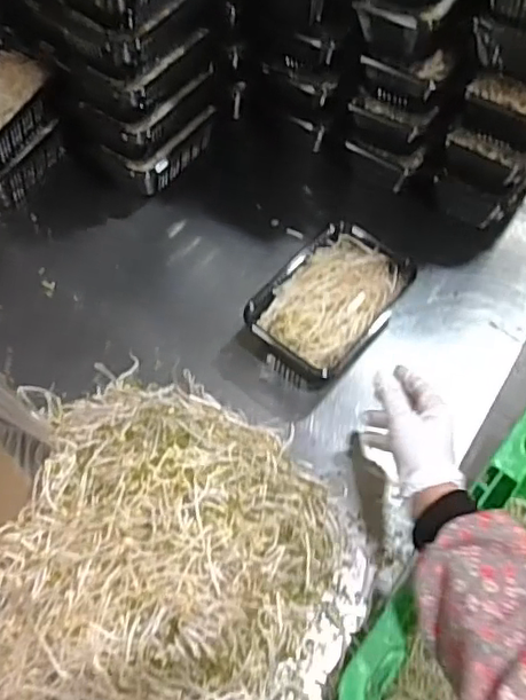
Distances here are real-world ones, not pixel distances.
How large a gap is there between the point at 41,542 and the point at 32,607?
2.08 inches

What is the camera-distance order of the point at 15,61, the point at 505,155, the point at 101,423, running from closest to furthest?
the point at 101,423, the point at 505,155, the point at 15,61

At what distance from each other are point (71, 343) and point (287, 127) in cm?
41.3

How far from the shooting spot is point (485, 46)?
2.178ft

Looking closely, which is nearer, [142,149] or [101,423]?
[101,423]

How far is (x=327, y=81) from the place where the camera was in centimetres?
79.2

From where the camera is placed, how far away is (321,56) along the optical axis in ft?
2.518

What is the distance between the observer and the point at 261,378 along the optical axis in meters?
0.733

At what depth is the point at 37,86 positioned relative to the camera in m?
0.803

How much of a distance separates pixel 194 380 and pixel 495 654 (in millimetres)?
414

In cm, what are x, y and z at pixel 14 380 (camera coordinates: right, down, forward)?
(-27.3, 3.3, 73.5)

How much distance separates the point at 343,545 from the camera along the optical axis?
63.6cm

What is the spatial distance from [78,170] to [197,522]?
53.7 centimetres

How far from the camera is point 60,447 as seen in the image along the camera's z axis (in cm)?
63.0

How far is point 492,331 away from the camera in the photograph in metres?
0.760

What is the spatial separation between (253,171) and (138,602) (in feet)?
1.993

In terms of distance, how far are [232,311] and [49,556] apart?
13.22 inches

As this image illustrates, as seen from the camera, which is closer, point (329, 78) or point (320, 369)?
point (320, 369)

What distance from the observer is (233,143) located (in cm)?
92.1

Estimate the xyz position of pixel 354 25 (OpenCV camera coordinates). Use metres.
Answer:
(0.103, -0.362, 0.709)

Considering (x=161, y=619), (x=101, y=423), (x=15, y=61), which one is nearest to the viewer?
(x=161, y=619)

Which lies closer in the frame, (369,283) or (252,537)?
(252,537)

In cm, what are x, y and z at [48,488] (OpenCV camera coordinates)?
(-19.2, 12.4, 60.3)
